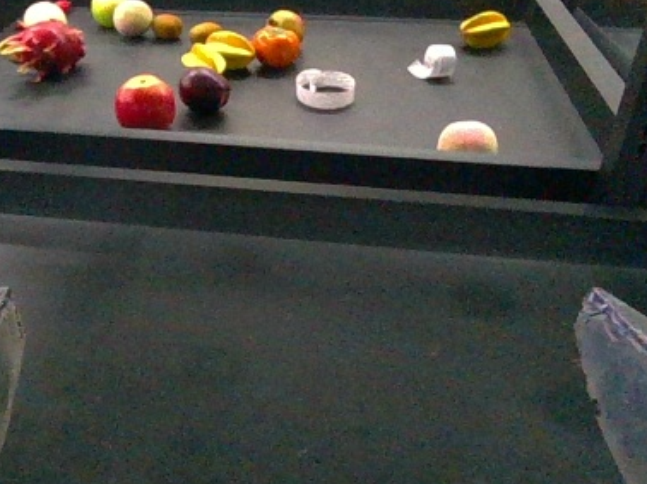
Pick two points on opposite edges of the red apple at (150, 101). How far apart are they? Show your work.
Real size ~ 9.0 cm
Edges: (115, 101), (173, 101)
Apparent size = 173 - 115 = 58 px
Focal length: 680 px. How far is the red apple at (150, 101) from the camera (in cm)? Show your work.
Distance from the camera = focal length * real size / apparent size = 680 * 9.0 / 58 = 105.5 cm
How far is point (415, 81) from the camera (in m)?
1.219
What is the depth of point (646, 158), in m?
0.745
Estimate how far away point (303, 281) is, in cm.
75.5
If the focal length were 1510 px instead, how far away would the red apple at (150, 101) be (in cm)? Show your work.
Distance from the camera = focal length * real size / apparent size = 1510 * 9.0 / 58 = 234.3 cm
